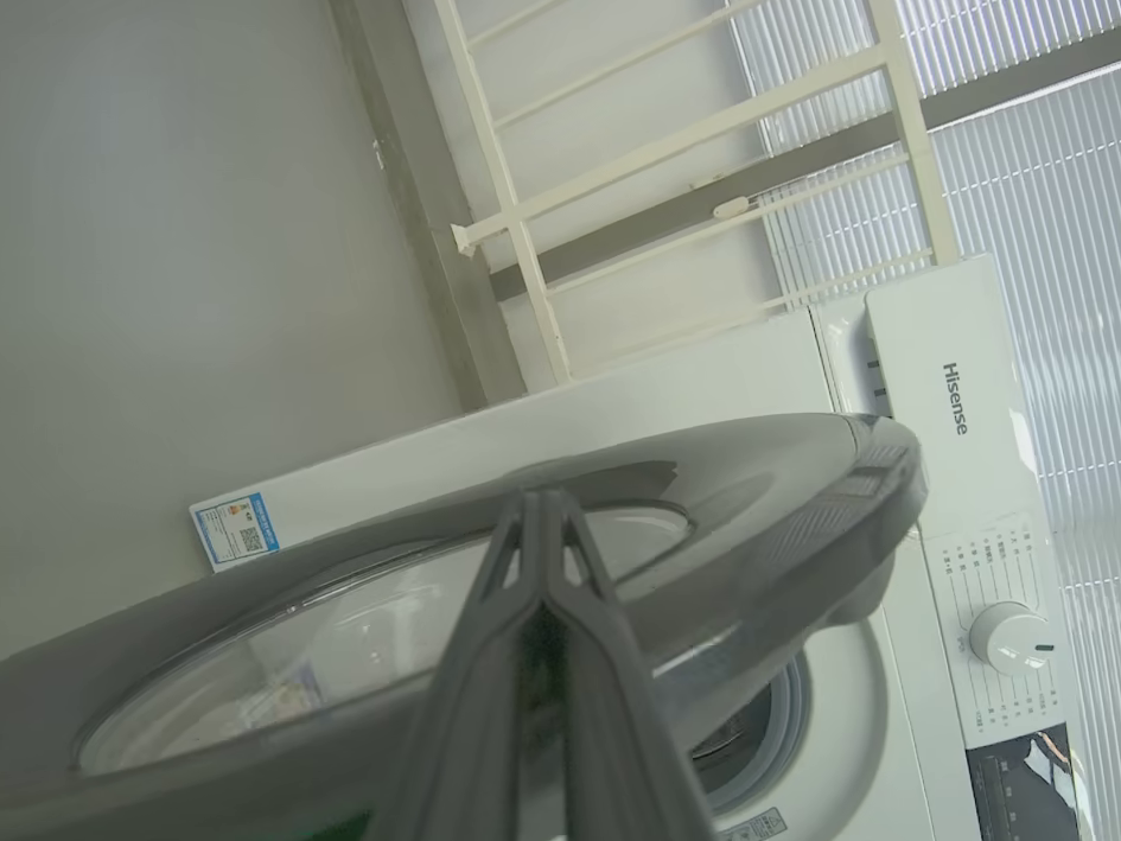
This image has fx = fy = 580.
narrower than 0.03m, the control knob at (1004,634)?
Nope

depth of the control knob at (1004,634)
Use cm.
44.8

